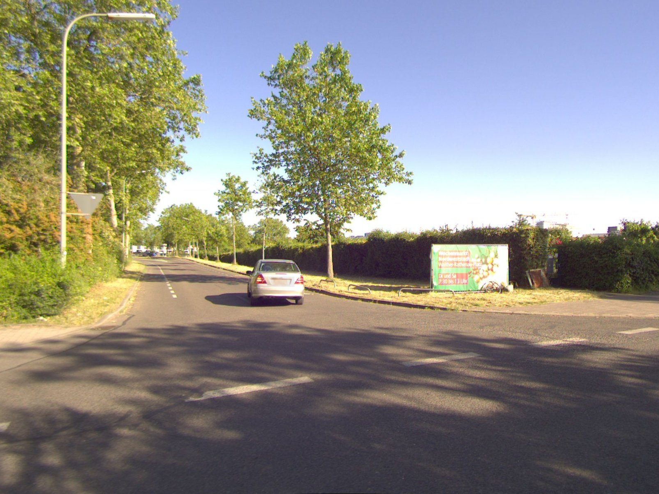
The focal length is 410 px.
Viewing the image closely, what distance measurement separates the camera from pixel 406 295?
1413 cm

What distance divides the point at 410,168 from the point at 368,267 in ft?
35.1

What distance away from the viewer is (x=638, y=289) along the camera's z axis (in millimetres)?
15502

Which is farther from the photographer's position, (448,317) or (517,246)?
(517,246)

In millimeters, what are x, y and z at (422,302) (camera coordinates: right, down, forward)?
(3031, 1732, 13078)

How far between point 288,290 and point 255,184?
77.5 ft

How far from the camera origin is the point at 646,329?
821 cm

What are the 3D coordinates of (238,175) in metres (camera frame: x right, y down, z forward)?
(-10.10, -7.56, 45.45)

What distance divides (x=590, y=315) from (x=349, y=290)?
823 centimetres

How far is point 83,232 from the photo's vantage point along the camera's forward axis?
1695cm

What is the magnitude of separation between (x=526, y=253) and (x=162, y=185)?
25235mm

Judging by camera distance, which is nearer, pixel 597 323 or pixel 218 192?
pixel 597 323

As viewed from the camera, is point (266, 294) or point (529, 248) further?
point (529, 248)

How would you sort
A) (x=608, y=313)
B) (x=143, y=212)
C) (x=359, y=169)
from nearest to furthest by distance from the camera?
1. (x=608, y=313)
2. (x=359, y=169)
3. (x=143, y=212)

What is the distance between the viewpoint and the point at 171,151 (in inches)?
1134

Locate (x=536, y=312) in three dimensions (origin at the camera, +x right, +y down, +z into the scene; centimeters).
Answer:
(567, 172, 1086)

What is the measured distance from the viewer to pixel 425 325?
863cm

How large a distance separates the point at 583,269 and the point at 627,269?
1570 mm

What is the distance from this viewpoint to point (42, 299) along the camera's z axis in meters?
9.52

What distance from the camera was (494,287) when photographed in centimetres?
1623

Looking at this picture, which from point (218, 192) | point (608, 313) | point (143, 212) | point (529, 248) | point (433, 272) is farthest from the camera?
point (143, 212)

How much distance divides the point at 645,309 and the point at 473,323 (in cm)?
635

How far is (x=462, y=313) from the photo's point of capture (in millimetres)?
10888
